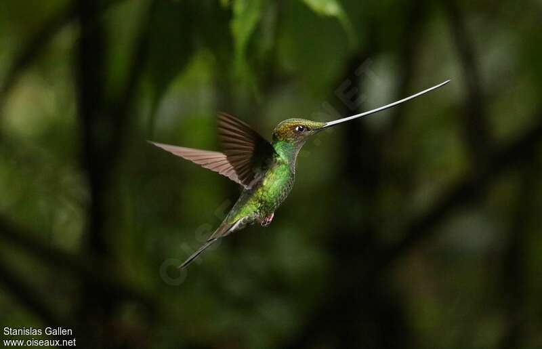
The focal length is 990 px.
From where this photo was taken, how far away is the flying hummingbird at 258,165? 65.2 cm
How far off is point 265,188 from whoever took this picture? 67.8 cm
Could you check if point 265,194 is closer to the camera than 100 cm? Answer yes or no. Yes
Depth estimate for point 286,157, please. 65.0 cm
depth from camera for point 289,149 64.7 cm
